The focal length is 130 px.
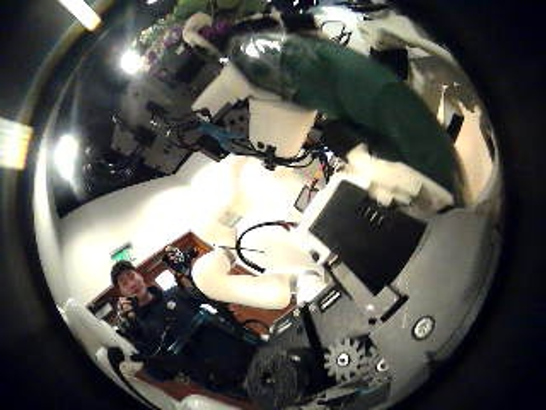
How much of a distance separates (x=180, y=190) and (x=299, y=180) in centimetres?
220.0

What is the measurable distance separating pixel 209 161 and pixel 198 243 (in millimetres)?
1671

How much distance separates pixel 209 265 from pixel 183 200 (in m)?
1.952

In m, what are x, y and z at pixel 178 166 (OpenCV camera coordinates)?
(-1.943, -0.751, 2.345)

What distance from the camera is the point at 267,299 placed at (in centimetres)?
29.8

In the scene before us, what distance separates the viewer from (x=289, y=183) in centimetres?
235.0

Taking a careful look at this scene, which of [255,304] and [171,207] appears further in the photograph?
[171,207]

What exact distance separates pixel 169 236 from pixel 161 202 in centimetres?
71.3

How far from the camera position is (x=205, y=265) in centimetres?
34.0

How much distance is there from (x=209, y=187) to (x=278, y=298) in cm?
228.3

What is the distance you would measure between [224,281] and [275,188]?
2.041 m

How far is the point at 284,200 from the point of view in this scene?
222.2 cm

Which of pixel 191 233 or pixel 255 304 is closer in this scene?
pixel 255 304

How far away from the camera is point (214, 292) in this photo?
31.1cm

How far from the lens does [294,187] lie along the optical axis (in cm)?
233.4

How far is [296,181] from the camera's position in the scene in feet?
7.791

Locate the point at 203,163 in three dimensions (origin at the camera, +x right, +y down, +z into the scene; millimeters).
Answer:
(-1341, -791, 2411)

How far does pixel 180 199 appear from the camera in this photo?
6.077ft

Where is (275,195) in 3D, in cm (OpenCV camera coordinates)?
(10.6, -10.9, 225.1)

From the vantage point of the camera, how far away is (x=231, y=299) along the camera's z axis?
310 mm
